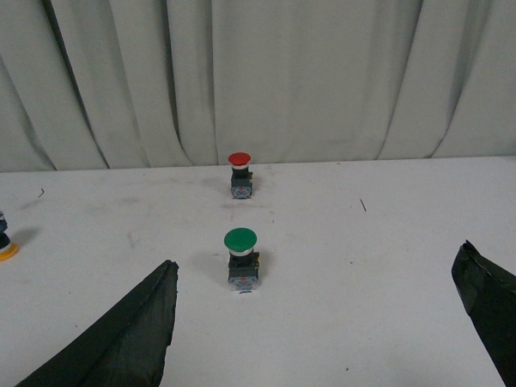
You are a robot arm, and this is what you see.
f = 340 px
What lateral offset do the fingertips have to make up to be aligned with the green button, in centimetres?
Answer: left 5.1 centimetres
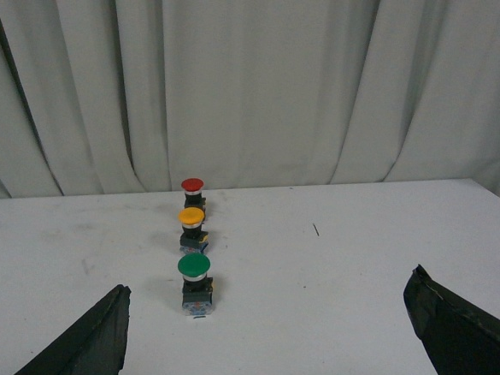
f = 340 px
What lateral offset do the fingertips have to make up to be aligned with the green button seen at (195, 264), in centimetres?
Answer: left 4.6 centimetres
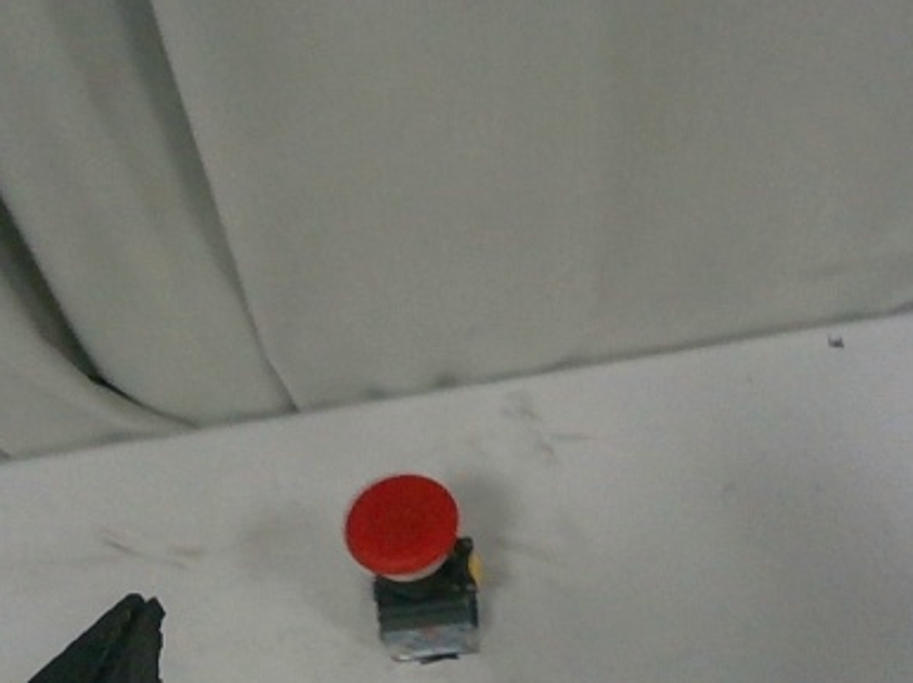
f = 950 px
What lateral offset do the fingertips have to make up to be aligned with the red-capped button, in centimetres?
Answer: left 1.7 centimetres
